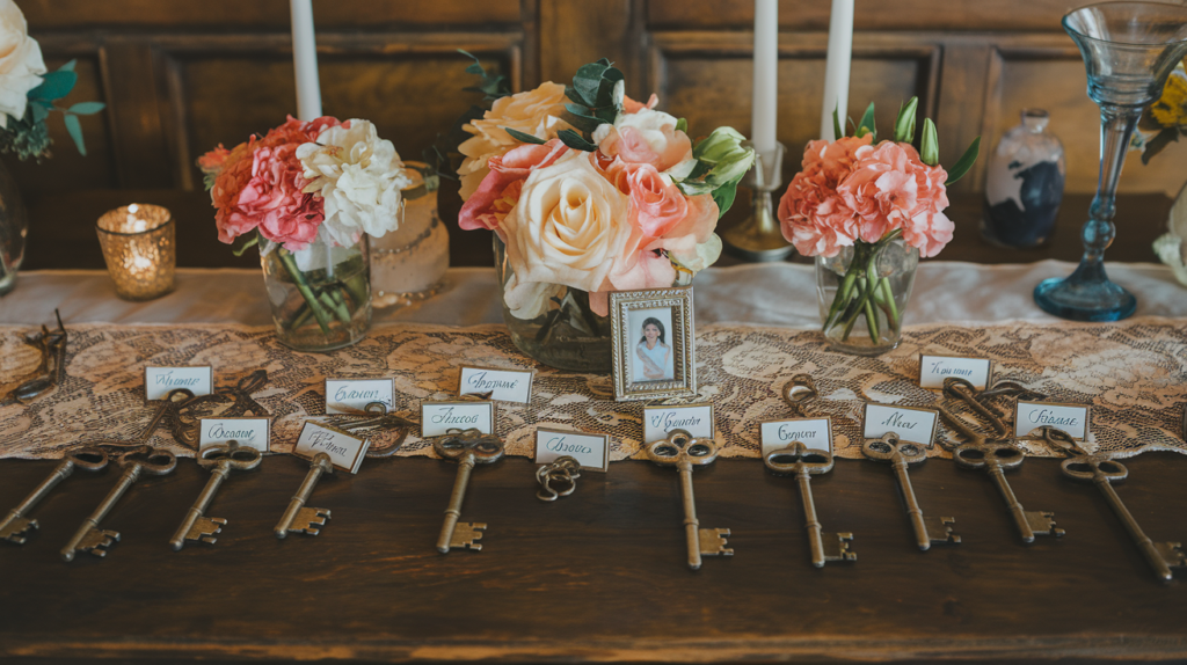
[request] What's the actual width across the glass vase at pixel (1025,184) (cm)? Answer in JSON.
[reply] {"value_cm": 6.6}
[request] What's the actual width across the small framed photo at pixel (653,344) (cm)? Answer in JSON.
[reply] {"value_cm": 5.5}
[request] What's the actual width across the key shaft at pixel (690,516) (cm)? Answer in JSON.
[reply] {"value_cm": 0.7}
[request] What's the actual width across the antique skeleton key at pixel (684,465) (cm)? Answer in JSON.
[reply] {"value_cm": 3.1}
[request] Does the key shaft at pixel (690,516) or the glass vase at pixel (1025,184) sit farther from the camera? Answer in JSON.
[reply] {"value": "glass vase"}
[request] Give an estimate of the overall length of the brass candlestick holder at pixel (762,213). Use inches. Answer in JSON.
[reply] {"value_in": 4.2}
